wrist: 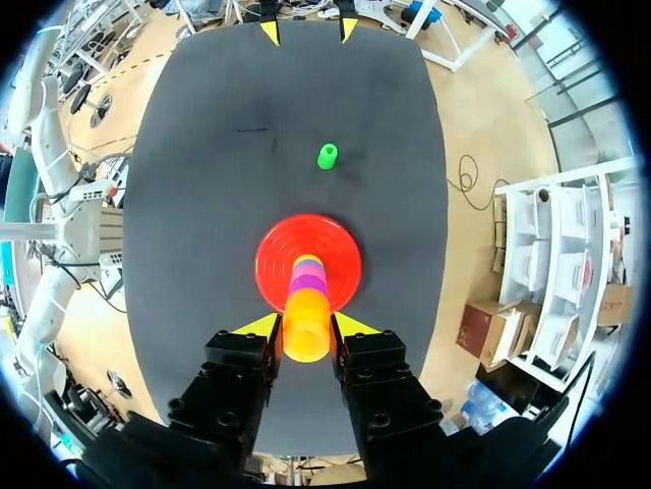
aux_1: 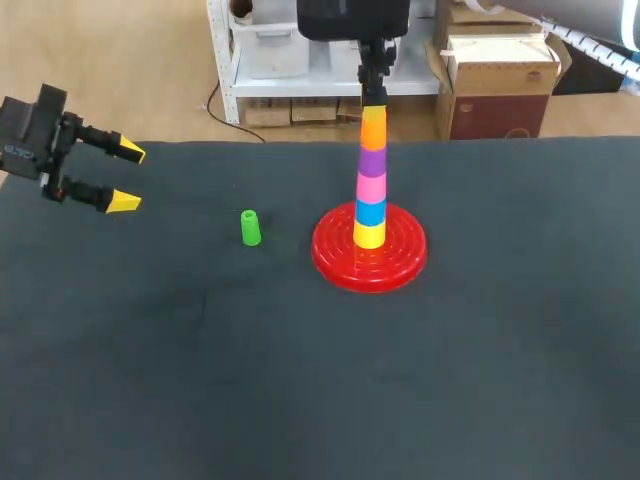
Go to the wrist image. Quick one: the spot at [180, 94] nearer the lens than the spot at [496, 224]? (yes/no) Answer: Yes
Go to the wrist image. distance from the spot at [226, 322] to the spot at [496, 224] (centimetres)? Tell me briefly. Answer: Somewhere around 172.3 cm.
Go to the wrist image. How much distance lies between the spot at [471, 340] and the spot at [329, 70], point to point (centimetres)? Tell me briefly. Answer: The distance is about 160.5 cm.
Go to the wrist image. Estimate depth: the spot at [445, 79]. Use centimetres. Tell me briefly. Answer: I'd say 111.7 cm.
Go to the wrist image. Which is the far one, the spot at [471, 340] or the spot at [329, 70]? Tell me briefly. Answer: The spot at [471, 340], it's more distant.
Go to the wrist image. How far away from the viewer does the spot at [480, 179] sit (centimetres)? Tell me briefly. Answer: Looks like 114.8 cm.
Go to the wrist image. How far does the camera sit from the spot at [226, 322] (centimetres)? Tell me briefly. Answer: 35.4 cm from the camera.
